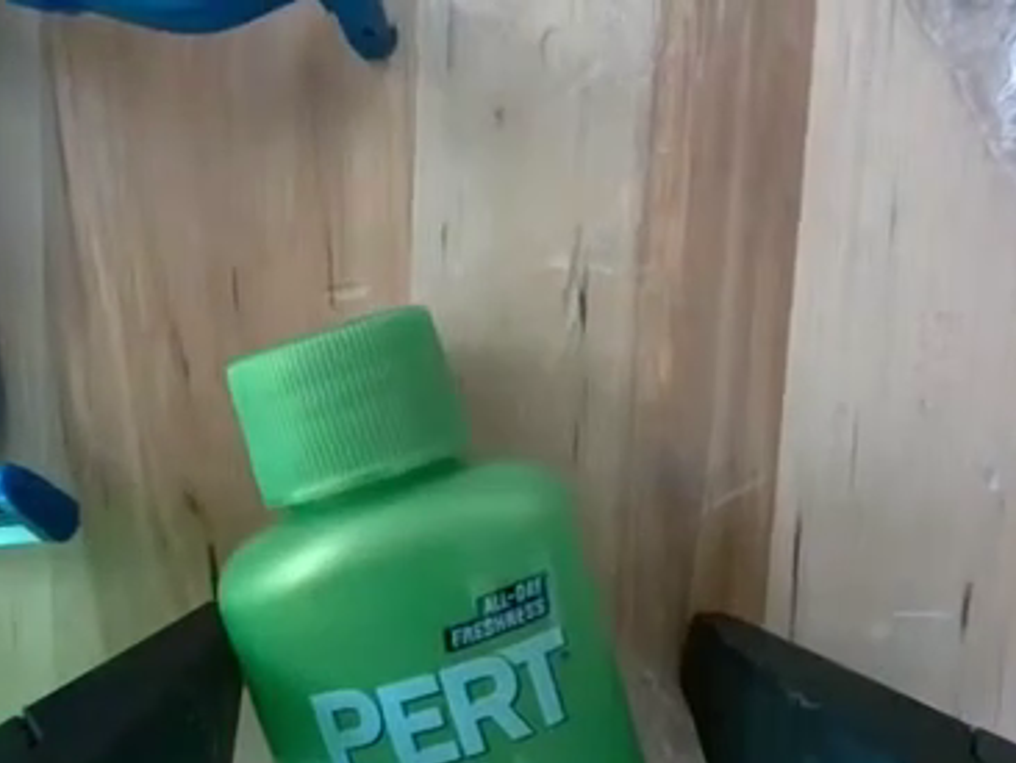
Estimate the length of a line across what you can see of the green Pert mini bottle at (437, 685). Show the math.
Real span ~ 3.6 cm
Endpoints: (266, 734), (608, 637)
Span in pixels = sqrt((608 - 266)**2 + (734 - 637)**2) = 355 px
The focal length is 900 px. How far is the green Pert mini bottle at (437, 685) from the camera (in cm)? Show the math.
Distance = focal length * real span / span in pixels = 900 * 3.6 / 355 = 9.1 cm
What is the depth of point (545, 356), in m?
0.107
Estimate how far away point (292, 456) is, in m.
0.088
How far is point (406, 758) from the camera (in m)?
0.085
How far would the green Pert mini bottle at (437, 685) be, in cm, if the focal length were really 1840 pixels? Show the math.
Distance = focal length * real span / span in pixels = 1840 * 3.6 / 355 = 18.7 cm
